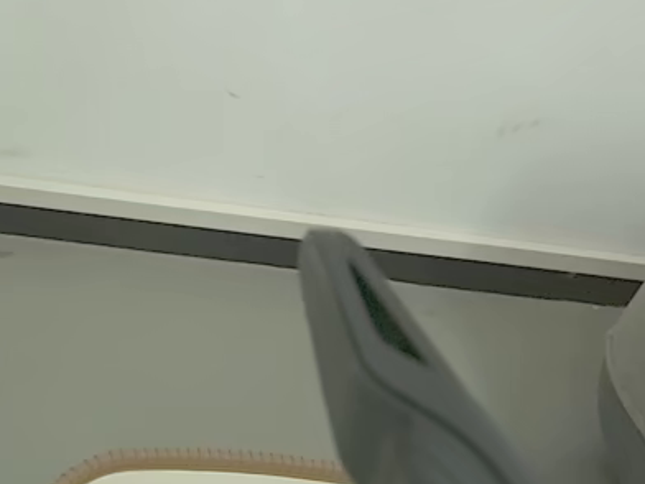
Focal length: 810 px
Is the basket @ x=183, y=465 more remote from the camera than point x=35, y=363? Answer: no
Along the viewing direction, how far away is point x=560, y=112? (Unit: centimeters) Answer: I'd say 86.3 cm.
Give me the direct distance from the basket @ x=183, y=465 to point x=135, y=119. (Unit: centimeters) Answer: Roughly 38.1 cm.
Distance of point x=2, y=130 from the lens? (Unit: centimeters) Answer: 72.7 cm, roughly.
